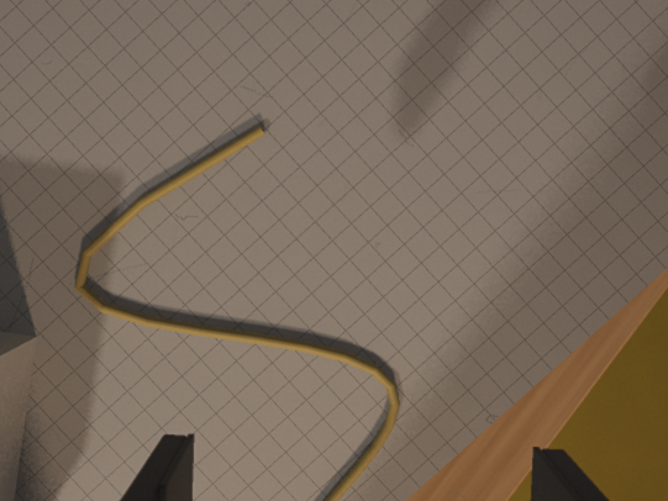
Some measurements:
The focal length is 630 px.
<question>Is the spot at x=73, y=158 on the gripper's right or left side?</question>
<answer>Left</answer>
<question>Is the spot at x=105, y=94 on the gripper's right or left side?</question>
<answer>Left</answer>
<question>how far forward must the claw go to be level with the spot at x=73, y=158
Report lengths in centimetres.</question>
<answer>9.6 cm</answer>
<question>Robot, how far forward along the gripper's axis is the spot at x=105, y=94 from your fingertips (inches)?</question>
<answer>3.8 in</answer>
